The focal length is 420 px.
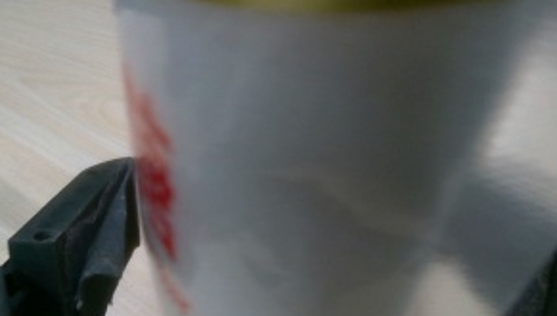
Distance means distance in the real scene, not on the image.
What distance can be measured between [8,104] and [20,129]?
1.70 inches

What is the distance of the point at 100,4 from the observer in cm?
49.7

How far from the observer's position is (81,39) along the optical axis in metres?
0.40

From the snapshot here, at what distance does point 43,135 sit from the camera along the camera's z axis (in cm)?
26.0

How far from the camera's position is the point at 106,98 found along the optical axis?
0.30m

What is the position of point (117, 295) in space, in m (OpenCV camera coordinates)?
(-0.066, 0.056, 0.166)

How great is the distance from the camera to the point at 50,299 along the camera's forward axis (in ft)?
0.20

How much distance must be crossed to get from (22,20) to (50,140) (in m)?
0.28

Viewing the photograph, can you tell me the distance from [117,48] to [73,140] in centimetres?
15.3

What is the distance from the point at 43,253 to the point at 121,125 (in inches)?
8.87

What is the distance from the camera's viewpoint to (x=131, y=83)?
0.32m

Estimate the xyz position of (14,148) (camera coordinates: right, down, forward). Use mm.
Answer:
(-166, -6, 248)

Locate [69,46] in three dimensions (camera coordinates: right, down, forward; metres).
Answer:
(-0.202, -0.107, 0.385)

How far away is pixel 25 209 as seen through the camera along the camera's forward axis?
0.669 feet

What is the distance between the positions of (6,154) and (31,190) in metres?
0.05

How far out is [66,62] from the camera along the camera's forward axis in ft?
1.16

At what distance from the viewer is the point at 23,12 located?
1.557ft
